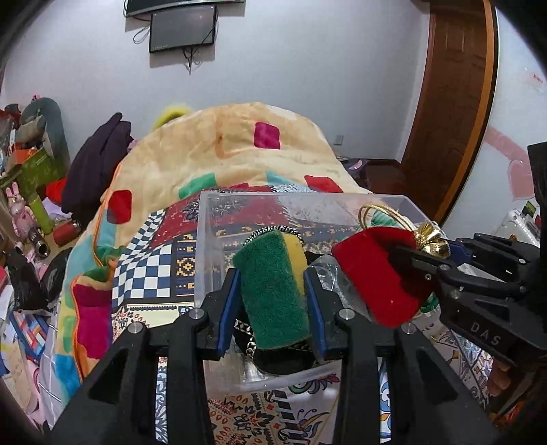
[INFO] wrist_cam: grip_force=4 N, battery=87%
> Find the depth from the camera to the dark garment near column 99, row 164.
47 cm
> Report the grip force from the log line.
4 N
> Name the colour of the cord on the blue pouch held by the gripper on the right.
The pouch is red; its cord is gold.
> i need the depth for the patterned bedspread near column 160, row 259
21 cm
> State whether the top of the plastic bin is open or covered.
Open
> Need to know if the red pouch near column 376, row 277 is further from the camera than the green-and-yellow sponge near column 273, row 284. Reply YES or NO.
YES
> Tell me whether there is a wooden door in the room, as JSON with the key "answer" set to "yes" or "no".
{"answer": "yes"}
